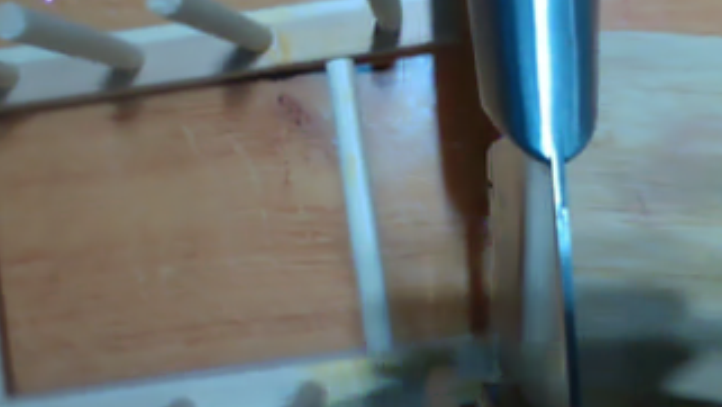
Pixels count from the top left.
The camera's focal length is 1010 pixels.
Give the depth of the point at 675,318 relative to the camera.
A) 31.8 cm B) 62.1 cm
A)

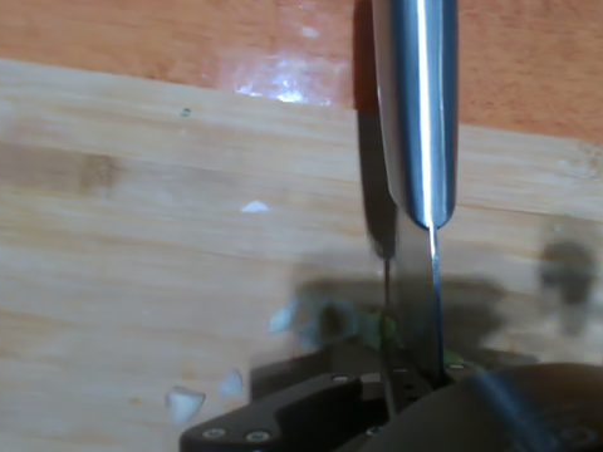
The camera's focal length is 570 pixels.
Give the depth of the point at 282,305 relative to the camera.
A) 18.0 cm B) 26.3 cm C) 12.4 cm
B)

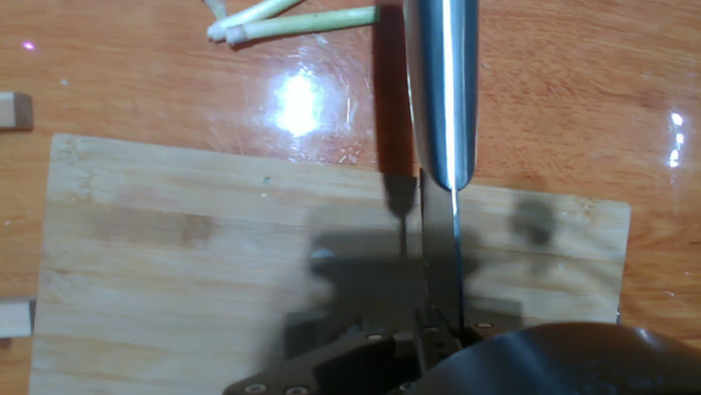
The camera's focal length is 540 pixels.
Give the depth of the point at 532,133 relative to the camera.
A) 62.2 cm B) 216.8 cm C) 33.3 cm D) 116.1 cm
C)

